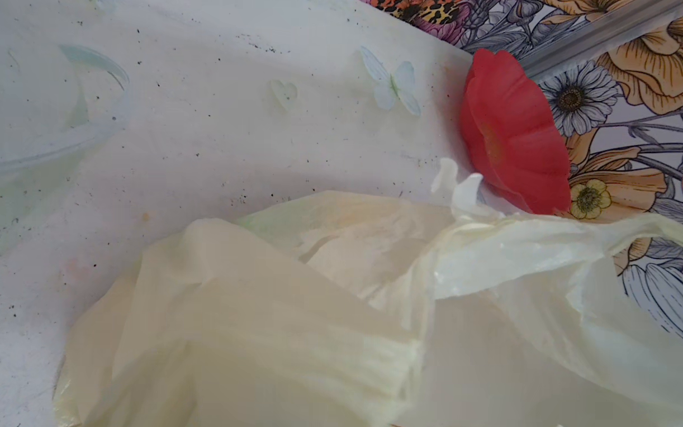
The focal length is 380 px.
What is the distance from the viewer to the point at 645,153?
68.9 cm

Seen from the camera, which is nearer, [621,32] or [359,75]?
[359,75]

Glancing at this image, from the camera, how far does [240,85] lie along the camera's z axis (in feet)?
1.16

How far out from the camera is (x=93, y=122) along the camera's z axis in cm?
25.4

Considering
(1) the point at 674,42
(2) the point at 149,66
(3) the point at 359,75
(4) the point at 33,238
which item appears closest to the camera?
(4) the point at 33,238

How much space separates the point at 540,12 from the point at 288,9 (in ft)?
1.44

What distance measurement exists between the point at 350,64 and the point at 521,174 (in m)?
0.35

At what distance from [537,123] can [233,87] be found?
0.54 m

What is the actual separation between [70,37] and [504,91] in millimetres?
627

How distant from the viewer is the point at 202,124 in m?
0.32

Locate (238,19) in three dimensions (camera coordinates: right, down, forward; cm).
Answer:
(-10.9, -19.1, 37.1)

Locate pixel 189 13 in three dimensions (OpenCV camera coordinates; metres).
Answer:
(-0.147, -0.182, 0.332)

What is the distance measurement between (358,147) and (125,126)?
260 mm

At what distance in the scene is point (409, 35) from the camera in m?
0.58

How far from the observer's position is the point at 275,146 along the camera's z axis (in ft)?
1.21

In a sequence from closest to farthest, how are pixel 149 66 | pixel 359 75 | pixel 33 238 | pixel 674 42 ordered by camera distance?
pixel 33 238 < pixel 149 66 < pixel 359 75 < pixel 674 42

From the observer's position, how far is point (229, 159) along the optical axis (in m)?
0.33

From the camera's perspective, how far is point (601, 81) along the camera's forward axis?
28.74 inches

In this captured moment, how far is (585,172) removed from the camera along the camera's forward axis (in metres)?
0.74

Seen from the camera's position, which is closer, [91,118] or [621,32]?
[91,118]

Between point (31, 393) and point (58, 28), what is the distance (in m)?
0.25

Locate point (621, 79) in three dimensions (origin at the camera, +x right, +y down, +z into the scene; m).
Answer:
(0.439, -0.206, 0.711)
